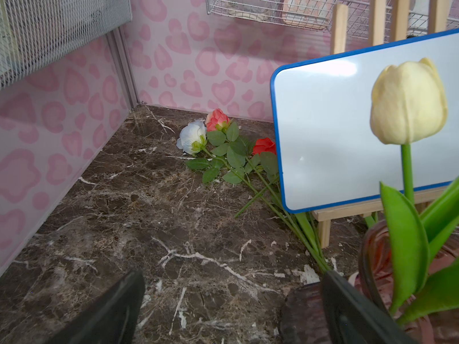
Prompt: If a hook dragged the blue-framed whiteboard located at (334, 160) horizontally until it lined up with the picture's centre, would it move left or right?
Response: left

Prompt: Which way must the camera pan, left or right, for the blue-framed whiteboard located at (334, 160) to arrive at the middle of the frame?
Response: right

